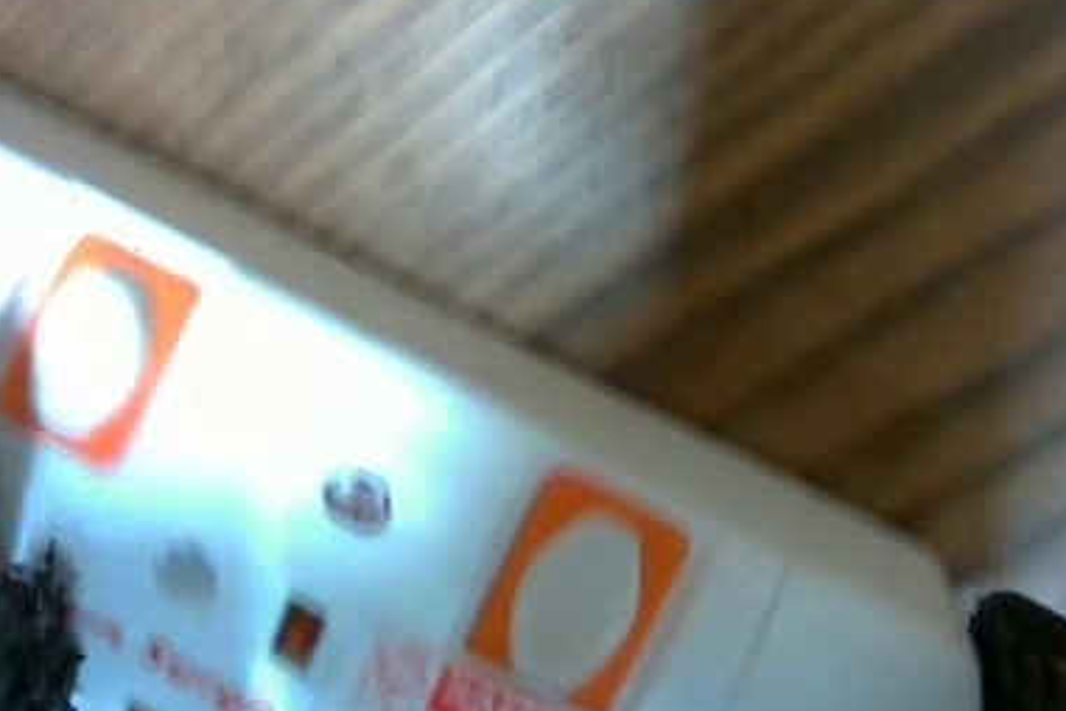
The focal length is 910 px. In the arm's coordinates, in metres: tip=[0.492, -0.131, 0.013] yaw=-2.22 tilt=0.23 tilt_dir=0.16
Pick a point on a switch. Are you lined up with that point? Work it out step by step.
Switch: at (580, 594)
Spot straight below the gripper: (526, 637)
Gap right in the image ≈ 0.006 m
Gap up in the image ≈ 0.010 m
Image right, in the arm's axes = (cos(yaw), sin(yaw)) = (cos(-2.22), sin(-2.22)) = (-0.605, -0.797)
Image up, in the arm's axes = (-sin(yaw), cos(yaw)) = (0.797, -0.605)
Move = gap right × image right + gap up × image up = 0.006 × (-0.605, -0.797) + 0.010 × (0.797, -0.605) = (0.004, -0.011) m
Goal = tip + move = (0.492, -0.131) + (0.004, -0.011) = (0.496, -0.142) m
Distance to move = √(0.004² + (-0.011)²) = 0.012 m
Lined up (within 0.02 m)? 0.012 < 0.02, so yes
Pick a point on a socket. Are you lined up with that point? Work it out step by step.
Socket: at (286, 435)
Spot straight below the gripper: (526, 637)
Gap right in the image ≈ -0.022 m
Gap up in the image ≈ 0.024 m
Image right, in the arm's axes = (cos(yaw), sin(yaw)) = (cos(-2.22), sin(-2.22)) = (-0.605, -0.797)
Image up, in the arm's axes = (-sin(yaw), cos(yaw)) = (0.797, -0.605)
Move = gap right × image right + gap up × image up = -0.022 × (-0.605, -0.797) + 0.024 × (0.797, -0.605) = (0.032, 0.003) m
Goal = tip + move = (0.492, -0.131) + (0.032, 0.003) = (0.524, -0.128) m
Distance to move = √(0.032² + 0.003²) = 0.032 m
Lined up (within 0.02 m)? 0.032 ≥ 0.02, so no
